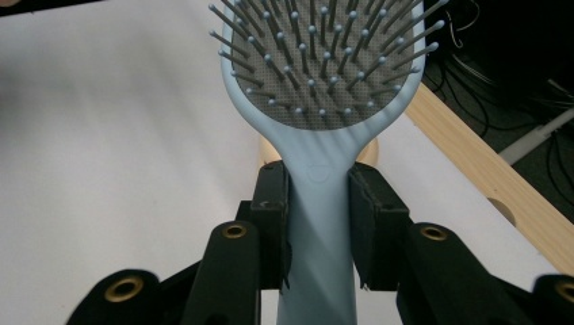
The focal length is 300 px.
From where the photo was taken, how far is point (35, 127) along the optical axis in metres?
0.32

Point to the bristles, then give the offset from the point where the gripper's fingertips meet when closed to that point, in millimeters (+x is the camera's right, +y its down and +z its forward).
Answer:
(325,61), offset (2, -36, -27)

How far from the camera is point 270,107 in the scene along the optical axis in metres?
0.09

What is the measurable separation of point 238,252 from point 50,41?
1.574ft

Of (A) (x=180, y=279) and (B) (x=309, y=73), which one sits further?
(B) (x=309, y=73)

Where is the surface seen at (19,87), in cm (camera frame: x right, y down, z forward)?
(-31.6, -8.9, 34.5)

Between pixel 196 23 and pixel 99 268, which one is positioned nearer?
pixel 99 268

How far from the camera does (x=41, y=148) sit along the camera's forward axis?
1.018 feet

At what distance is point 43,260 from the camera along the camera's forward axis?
25.8 cm

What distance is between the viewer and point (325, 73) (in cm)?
8.6

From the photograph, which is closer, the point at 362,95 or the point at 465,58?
the point at 362,95

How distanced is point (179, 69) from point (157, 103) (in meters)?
0.06

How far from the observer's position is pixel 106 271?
260 millimetres

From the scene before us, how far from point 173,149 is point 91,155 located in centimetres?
8.5

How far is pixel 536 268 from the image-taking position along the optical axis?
0.31 m

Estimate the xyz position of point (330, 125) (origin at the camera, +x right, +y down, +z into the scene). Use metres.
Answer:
(0.013, -0.011, 0.087)

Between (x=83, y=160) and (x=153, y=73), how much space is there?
0.464 feet

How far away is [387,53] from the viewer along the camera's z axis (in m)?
0.09
